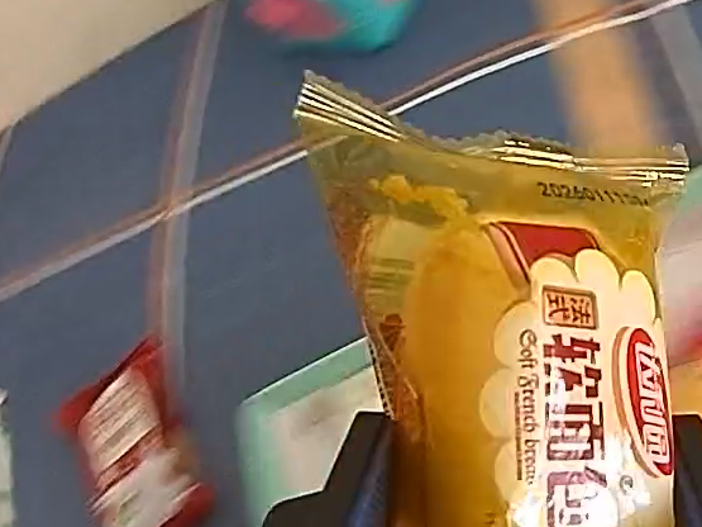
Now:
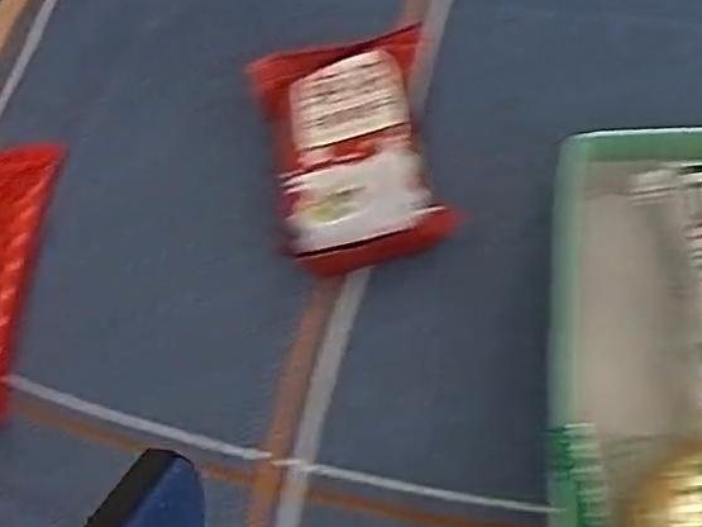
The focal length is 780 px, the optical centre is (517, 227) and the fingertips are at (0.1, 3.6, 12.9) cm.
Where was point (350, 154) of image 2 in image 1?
[127, 467]
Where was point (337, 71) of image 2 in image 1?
[104, 400]
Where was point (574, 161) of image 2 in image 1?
[251, 424]
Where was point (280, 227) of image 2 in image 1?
out of view
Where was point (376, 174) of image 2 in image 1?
[144, 478]
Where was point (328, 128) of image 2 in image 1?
[109, 451]
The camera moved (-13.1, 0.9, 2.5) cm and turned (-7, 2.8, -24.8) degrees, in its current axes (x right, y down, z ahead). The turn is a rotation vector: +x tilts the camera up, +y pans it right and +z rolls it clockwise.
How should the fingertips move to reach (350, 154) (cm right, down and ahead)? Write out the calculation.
In image 1: (127, 467)
Lens distortion: too large to triangulate
Depth ≈ 23.9 cm
Right of the camera = (x − centre x) × depth ÷ focal length = (350 − 517) × 23.9 ÷ 780 = -5.1 cm
Down from the camera = (y − centre y) × depth ÷ focal length = (154 − 227) × 23.9 ÷ 780 = -2.2 cm
Offset = (right, down, depth) − fingertips = (-5.1, -2.2, 23.9) − (0.1, 3.6, 12.9) = (-5.2, -5.8, 11.0) cm
Is that point where the fingertips would close? no
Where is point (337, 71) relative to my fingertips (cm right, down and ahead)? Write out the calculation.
In image 1: (104, 400)
Lens distortion: too large to triangulate
Depth ≈ 25.6 cm
Right of the camera ≈ -6.1 cm
Down from the camera ≈ -5.3 cm
Offset = (right, down, depth) − fingertips = (-6.1, -5.3, 25.6) − (0.1, 3.6, 12.9) = (-6.2, -8.9, 12.7) cm
Is that point where the fingertips would close? no
